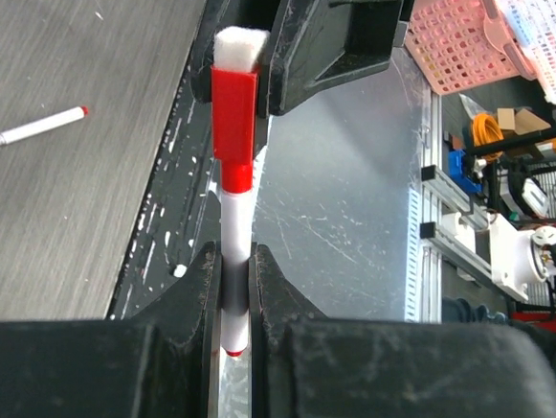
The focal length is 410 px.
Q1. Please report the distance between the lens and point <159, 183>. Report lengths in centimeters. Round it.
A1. about 38 centimeters

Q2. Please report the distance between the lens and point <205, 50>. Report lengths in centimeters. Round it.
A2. about 10 centimeters

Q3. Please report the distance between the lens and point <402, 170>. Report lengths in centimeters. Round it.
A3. about 75 centimeters

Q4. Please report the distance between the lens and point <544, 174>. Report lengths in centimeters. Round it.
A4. about 379 centimeters

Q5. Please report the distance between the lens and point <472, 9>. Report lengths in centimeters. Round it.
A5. about 73 centimeters

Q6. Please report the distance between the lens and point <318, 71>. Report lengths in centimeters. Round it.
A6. about 13 centimeters

